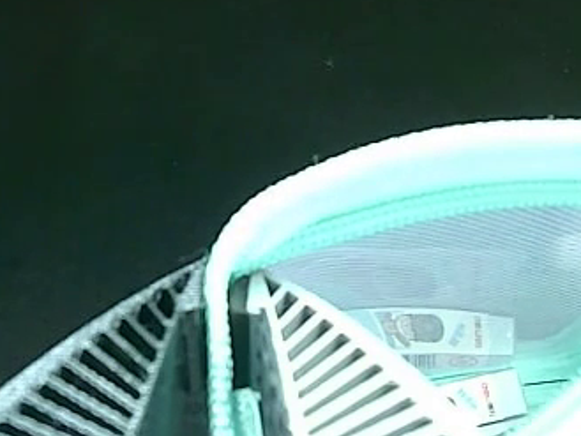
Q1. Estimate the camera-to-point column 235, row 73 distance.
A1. 0.285 metres.

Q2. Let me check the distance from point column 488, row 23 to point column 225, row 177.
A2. 0.110 metres.

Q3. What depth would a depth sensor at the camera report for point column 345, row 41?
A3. 0.287 metres.

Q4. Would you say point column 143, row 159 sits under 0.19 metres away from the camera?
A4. No.

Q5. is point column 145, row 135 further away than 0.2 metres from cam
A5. Yes.

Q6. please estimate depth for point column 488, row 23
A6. 0.288 metres.

